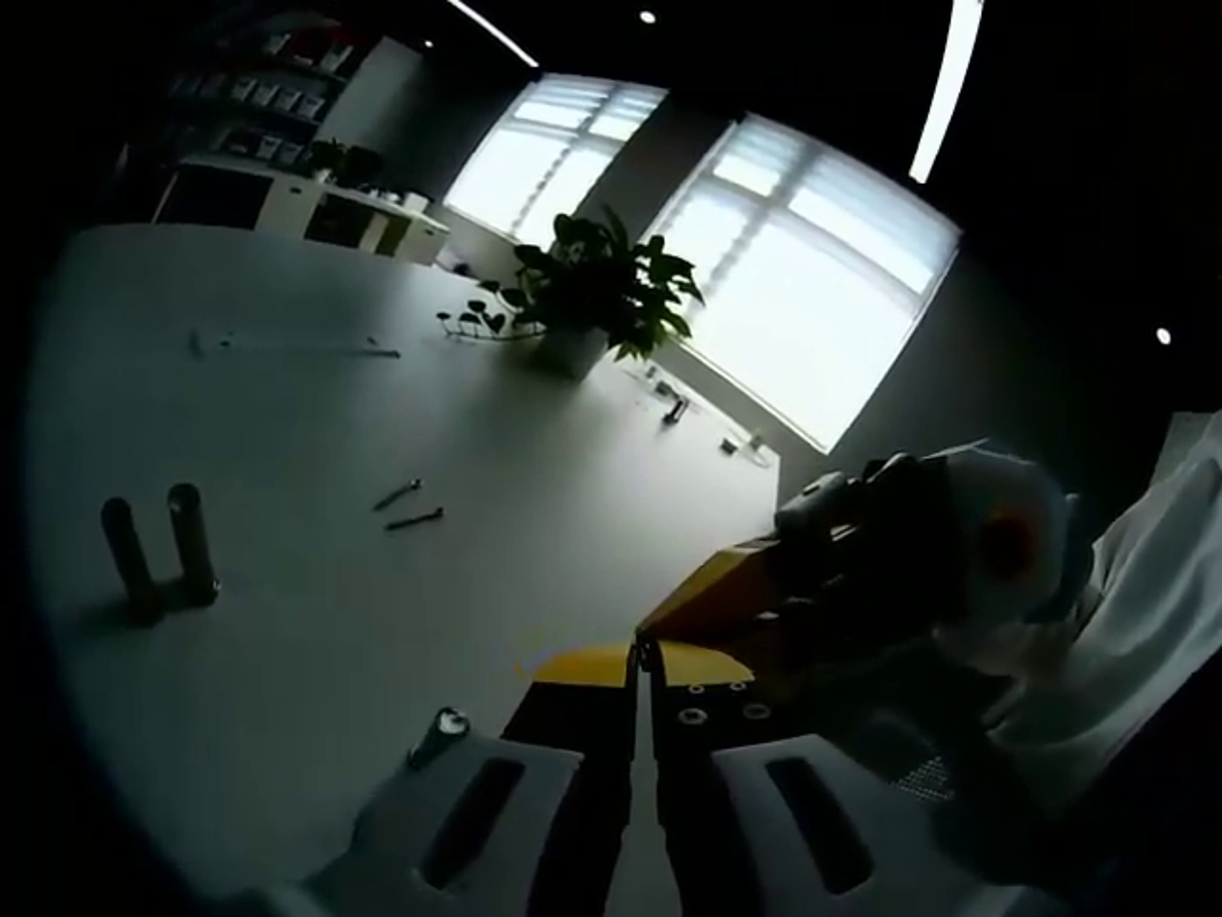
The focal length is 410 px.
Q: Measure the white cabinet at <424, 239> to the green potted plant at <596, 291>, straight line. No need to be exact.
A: 2.72m
